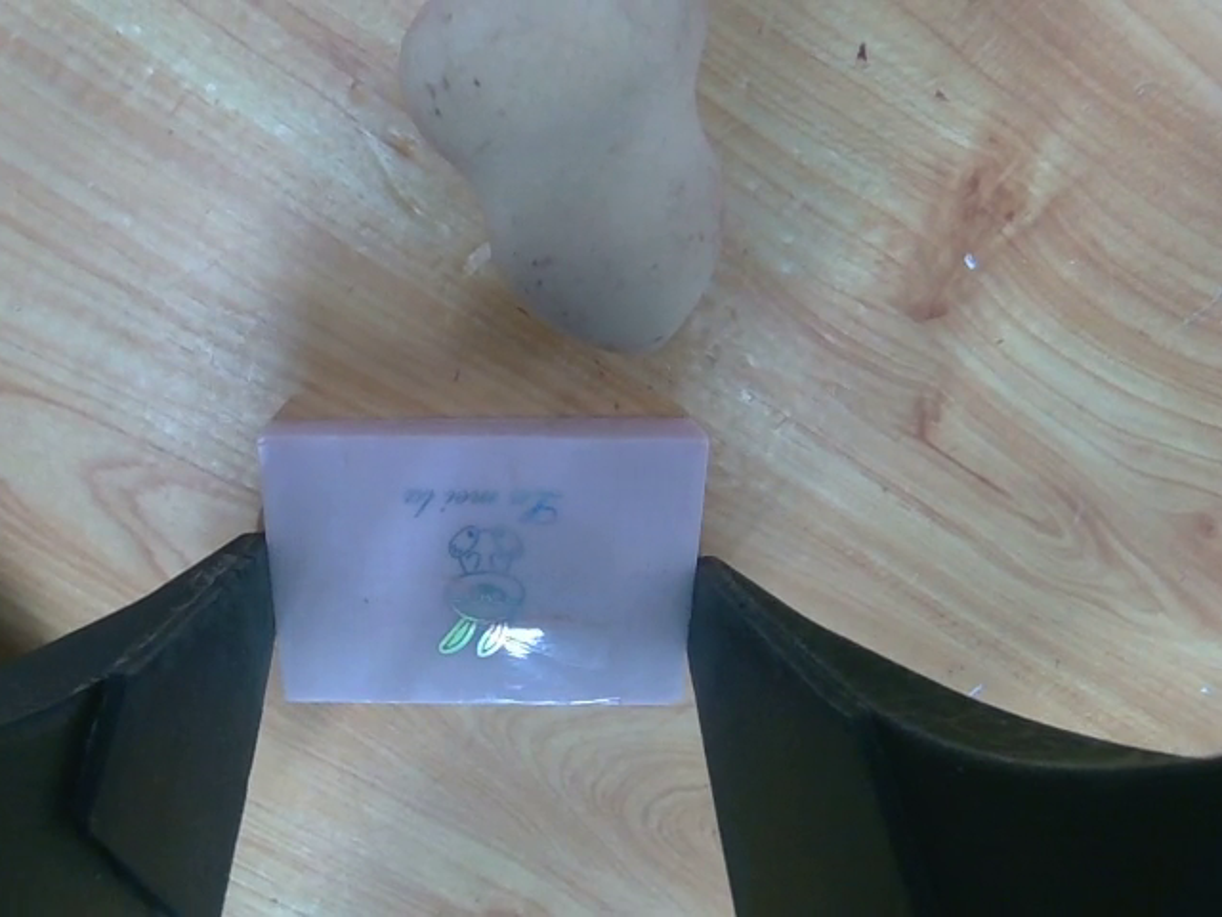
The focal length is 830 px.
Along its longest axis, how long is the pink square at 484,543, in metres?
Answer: 0.071 metres
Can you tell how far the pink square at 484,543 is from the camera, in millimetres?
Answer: 136 millimetres
